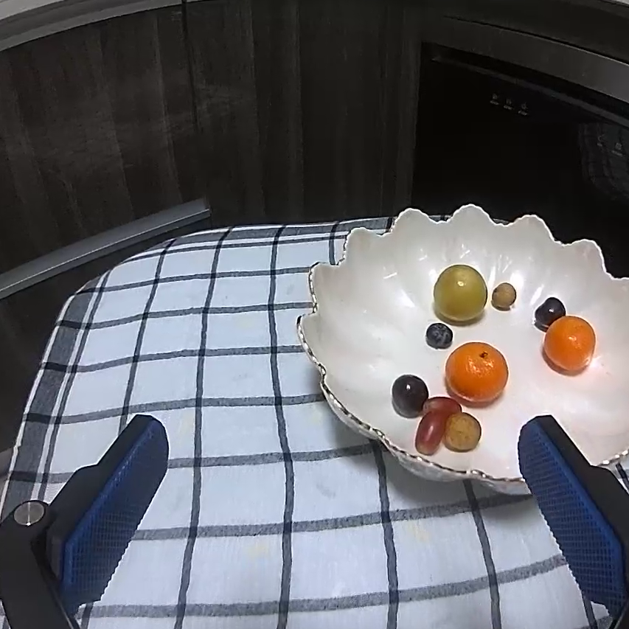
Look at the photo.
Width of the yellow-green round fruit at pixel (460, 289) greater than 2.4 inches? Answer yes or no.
no
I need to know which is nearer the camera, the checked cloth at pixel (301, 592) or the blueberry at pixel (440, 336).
the checked cloth
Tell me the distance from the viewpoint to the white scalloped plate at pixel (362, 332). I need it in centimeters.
37.4 centimeters
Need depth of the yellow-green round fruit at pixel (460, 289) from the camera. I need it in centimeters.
37.6 centimeters
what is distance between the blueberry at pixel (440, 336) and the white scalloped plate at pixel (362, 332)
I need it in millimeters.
65 millimeters
